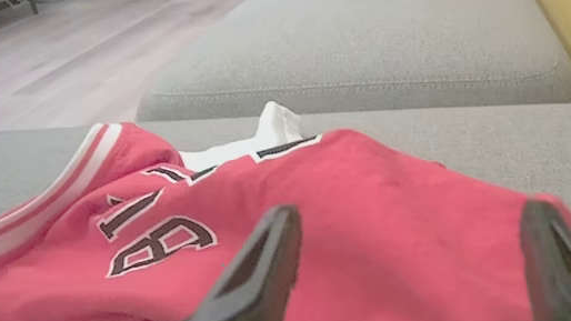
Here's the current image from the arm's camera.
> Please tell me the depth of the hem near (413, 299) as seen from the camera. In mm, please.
165 mm
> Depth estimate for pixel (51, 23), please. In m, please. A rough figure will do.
2.95 m
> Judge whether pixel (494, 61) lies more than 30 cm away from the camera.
yep
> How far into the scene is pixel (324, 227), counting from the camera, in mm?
193 mm
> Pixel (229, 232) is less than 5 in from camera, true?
nope
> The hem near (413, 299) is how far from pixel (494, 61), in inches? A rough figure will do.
20 in
